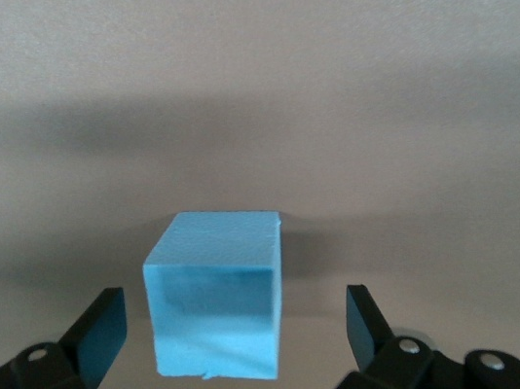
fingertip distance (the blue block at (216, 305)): 1.0 cm
